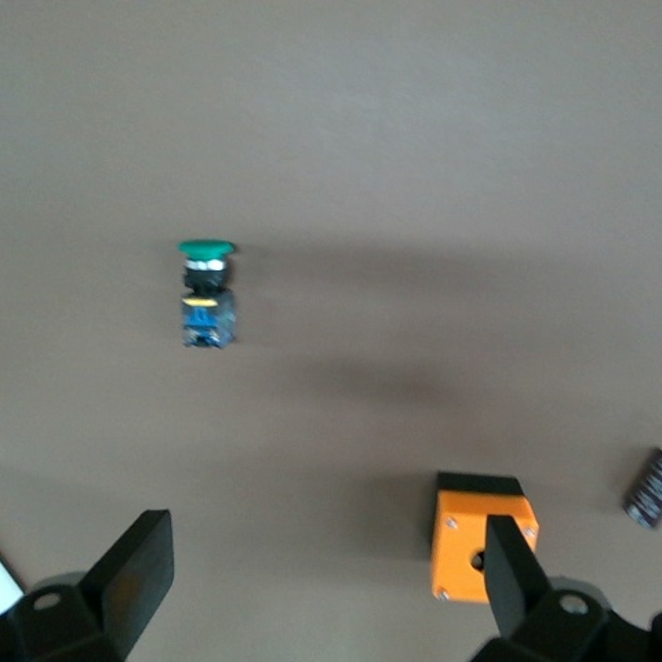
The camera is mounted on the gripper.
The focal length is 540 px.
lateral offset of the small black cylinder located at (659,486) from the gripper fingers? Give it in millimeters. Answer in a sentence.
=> To be in line with the small black cylinder located at (659,486), the fingertips should slide 250 millimeters right.
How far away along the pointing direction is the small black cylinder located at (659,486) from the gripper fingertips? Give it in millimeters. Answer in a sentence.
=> The fingertips would draw even with the small black cylinder located at (659,486) after a forward move of 255 millimeters.
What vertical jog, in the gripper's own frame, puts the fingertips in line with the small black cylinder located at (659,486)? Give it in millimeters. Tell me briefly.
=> It's 95 millimeters down in the gripper's frame.
